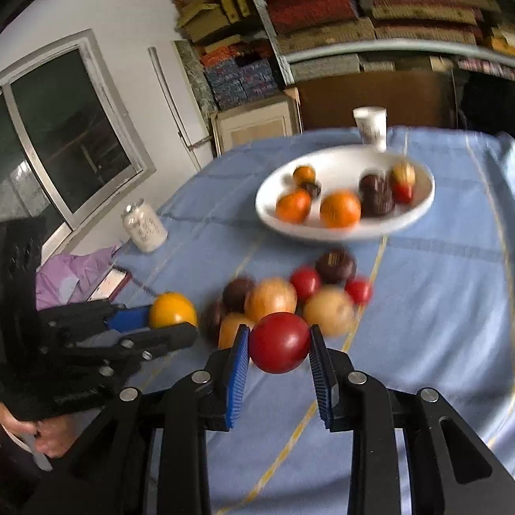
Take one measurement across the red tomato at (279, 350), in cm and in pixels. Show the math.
Real size ≈ 2.9 cm
Endpoints: (279, 312), (279, 373)
Size in the image = 373 - 312 = 61 px
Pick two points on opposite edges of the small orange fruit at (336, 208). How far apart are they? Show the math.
Real size ≈ 4.6 cm
Endpoints: (320, 208), (361, 208)
Size in the image = 361 - 320 = 41 px
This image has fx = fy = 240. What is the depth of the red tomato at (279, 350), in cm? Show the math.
Distance from the camera = focal length × real size / size in the image = 240 × 2.9 / 61 = 11.4 cm
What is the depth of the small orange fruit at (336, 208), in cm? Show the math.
Distance from the camera = focal length × real size / size in the image = 240 × 4.6 / 41 = 26.9 cm
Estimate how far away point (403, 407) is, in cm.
6.4
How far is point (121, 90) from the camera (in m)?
0.885
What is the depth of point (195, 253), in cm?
35.8
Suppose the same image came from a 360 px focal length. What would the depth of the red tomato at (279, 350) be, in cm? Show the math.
Distance from the camera = focal length × real size / size in the image = 360 × 2.9 / 61 = 17.1 cm
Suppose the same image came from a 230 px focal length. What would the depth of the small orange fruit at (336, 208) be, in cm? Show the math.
Distance from the camera = focal length × real size / size in the image = 230 × 4.6 / 41 = 25.8 cm
